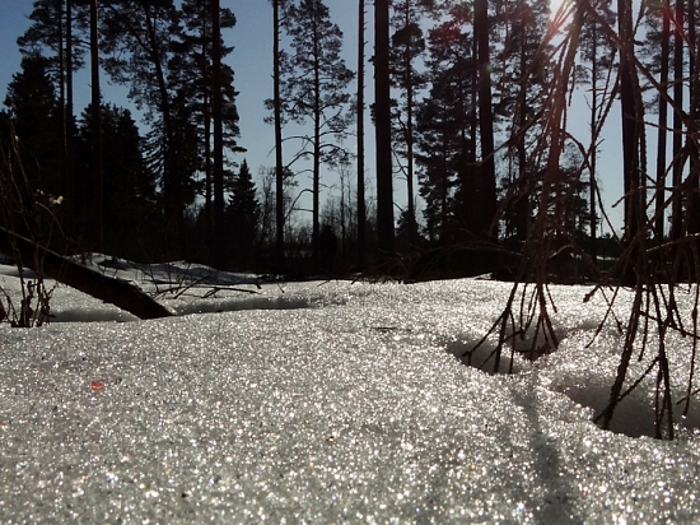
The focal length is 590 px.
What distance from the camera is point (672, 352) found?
3.94 feet

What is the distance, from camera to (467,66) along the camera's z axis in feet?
29.8

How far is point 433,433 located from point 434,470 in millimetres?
107

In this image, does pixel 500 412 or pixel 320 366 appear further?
pixel 320 366

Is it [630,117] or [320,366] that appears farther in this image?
[320,366]

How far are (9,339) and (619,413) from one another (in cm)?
121

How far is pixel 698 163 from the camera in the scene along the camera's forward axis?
27.5 inches

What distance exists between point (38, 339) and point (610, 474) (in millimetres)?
1147

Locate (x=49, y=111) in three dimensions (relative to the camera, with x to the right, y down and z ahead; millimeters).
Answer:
(-11185, -5604, 23568)

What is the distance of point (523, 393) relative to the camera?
967 mm

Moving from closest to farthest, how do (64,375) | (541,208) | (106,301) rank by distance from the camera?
(541,208) < (64,375) < (106,301)

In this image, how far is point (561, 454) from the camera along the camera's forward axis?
680 mm

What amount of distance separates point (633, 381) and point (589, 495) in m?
0.51

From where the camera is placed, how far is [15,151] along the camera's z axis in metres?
2.00

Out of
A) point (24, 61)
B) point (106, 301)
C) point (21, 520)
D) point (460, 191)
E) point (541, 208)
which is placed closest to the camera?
point (21, 520)

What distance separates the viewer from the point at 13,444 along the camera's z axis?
2.43ft

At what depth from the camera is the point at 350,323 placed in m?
1.50

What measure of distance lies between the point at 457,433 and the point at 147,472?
374 millimetres

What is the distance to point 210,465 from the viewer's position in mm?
672

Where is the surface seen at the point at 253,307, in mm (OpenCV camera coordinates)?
(-365, 176, 2311)

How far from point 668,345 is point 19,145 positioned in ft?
7.02

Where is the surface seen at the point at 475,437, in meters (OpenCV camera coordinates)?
(0.16, 0.23, 0.74)

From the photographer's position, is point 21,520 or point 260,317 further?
point 260,317
